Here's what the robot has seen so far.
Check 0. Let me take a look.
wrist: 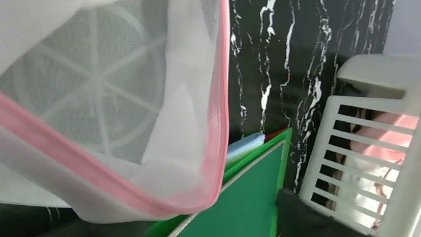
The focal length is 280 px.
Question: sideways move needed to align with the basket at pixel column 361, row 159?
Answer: 19.2 cm to the right.

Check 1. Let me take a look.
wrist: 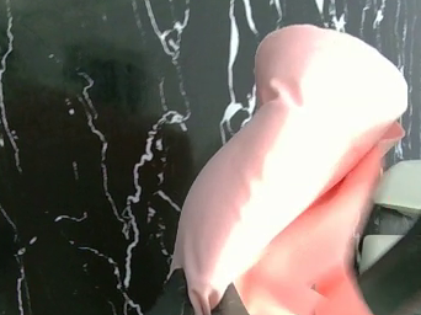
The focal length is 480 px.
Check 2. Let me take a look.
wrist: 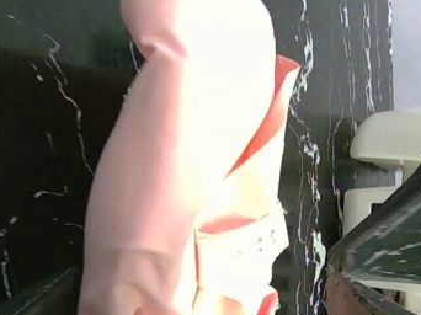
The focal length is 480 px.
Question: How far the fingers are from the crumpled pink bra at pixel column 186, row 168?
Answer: 4.5 cm.

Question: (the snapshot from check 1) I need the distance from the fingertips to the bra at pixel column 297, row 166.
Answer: 4.6 cm.

